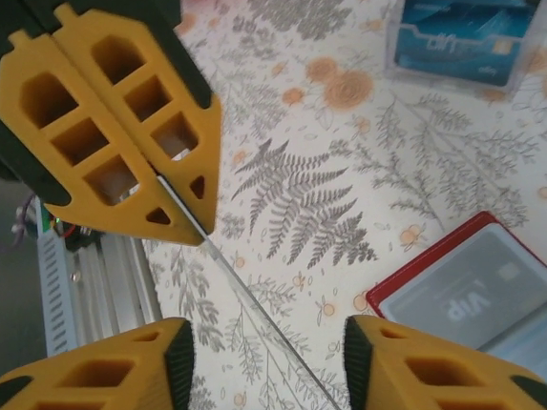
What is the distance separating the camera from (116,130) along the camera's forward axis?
0.295ft

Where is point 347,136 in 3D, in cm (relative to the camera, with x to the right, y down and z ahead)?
(6.5, -6.1, 33.4)

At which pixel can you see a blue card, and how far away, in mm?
(467, 32), 284 mm

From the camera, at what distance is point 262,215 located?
1.112ft

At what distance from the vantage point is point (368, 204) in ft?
0.993

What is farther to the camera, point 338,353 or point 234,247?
point 234,247

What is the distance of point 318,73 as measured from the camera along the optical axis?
37.6cm

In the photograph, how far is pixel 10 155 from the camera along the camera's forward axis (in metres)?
0.082

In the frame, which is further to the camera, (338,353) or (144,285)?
(144,285)

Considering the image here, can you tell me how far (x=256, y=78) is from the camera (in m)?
0.410

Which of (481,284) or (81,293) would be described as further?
(81,293)

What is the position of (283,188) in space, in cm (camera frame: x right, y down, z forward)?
(0.8, -1.5, 34.1)

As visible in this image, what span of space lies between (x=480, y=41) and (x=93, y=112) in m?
0.287

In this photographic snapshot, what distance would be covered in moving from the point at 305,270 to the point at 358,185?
0.269 feet

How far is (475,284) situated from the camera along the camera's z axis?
242mm

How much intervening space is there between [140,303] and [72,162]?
0.293 meters

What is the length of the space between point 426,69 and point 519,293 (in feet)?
0.618

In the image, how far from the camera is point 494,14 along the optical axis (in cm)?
26.8
